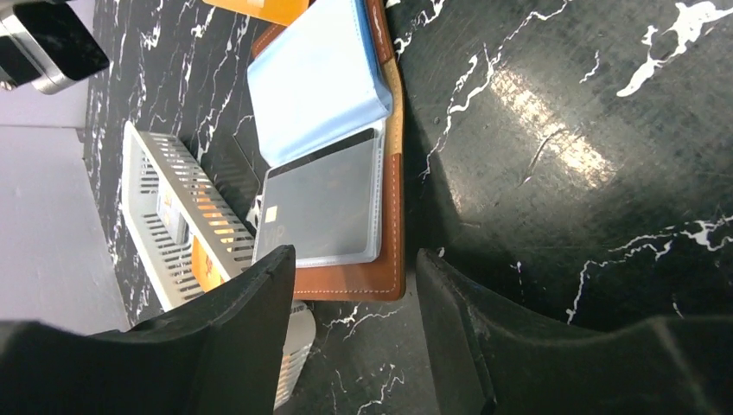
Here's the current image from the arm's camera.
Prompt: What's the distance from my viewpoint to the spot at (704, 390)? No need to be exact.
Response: 0.03 metres

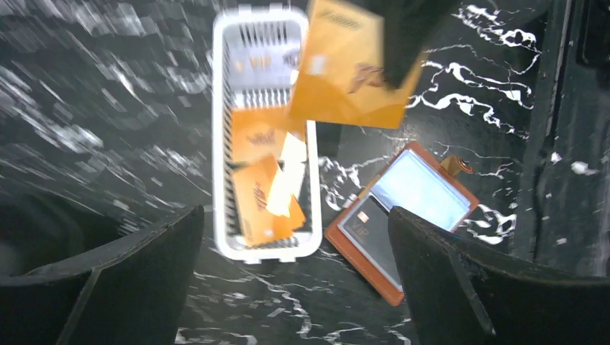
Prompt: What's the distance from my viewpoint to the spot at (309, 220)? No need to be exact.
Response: 0.31 metres

